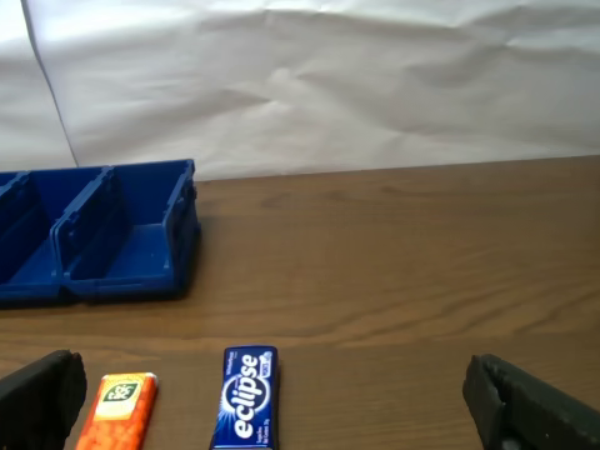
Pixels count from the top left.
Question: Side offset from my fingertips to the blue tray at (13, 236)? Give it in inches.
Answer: left by 11.0

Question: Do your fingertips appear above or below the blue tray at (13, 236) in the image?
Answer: below

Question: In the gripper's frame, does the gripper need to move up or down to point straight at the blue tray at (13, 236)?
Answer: down

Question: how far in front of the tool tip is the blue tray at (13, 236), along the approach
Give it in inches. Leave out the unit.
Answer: 11.2

